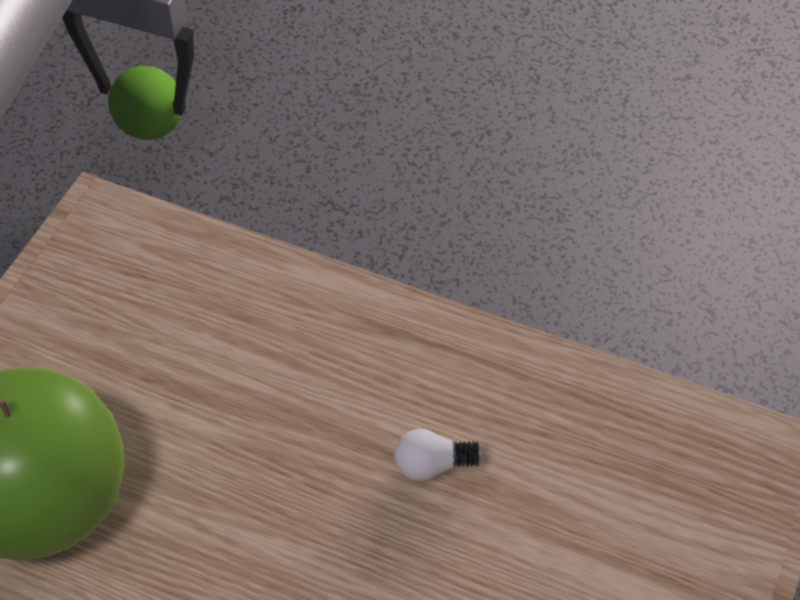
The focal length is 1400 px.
> Of the surface at (254, 99) and the bulb at (433, 454), which sits deeper in the scene?
surface at (254, 99)
> Distance from the bulb at (433, 454) to the surface at (203, 147)? (Unit: cm) Just the number.
111
> Camera-to-surface at (165, 133) range? (Unit: cm) Just the number.
147
> How far is the surface at (203, 147) from me, looking through this camera? (Unit: cm) Just the number.
165
> Does the surface at (781, 283) fall at a range of less than 120 cm from the camera? Answer yes or no.
No
> How far is the surface at (775, 401) from me, looking through this camera? (Unit: cm) Just the number.
144
> Find the distance between the surface at (173, 124) and the camera. (Unit: cm) Just the number.
147
